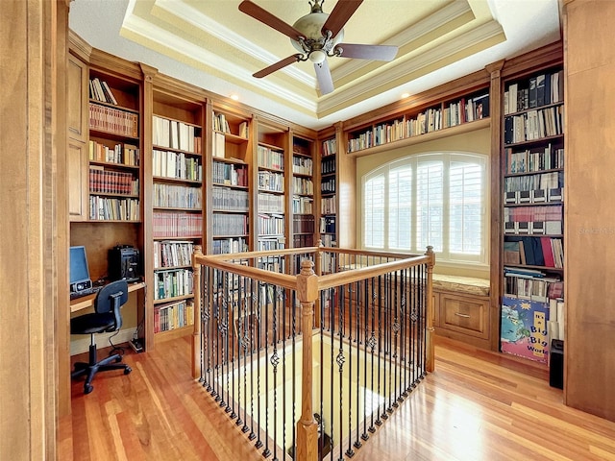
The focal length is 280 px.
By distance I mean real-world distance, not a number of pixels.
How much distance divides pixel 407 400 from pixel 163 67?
3706 millimetres

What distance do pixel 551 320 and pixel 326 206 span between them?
10.2 ft

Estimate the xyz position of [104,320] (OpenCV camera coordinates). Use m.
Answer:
(-1.75, 0.77, 2.43)

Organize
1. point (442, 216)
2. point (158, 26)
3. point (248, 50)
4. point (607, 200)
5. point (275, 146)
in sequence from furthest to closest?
point (275, 146), point (442, 216), point (248, 50), point (158, 26), point (607, 200)

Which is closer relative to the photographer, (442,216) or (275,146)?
(442,216)

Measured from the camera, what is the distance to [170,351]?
2.89 m

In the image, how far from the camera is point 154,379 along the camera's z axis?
2.36 metres

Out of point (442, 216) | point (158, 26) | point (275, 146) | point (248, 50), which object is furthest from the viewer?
point (275, 146)

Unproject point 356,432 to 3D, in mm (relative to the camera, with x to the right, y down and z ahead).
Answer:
(299, 1245, 1737)

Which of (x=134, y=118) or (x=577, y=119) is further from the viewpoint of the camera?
(x=134, y=118)

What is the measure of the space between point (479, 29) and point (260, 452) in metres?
3.70

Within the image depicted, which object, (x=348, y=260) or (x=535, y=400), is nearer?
(x=535, y=400)

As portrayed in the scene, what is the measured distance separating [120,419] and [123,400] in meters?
0.24

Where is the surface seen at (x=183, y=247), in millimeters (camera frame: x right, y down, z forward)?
(-1450, 196, 3289)

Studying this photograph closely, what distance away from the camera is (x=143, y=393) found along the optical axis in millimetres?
2172

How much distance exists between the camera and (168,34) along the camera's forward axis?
2.58 meters

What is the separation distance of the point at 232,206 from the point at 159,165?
0.98 meters

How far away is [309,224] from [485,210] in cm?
252

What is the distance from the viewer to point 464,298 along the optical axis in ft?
10.0

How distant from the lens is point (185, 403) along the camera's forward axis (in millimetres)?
2051

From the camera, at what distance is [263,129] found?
4230 millimetres

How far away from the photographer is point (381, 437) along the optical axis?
68.1 inches

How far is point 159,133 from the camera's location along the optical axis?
3078 mm
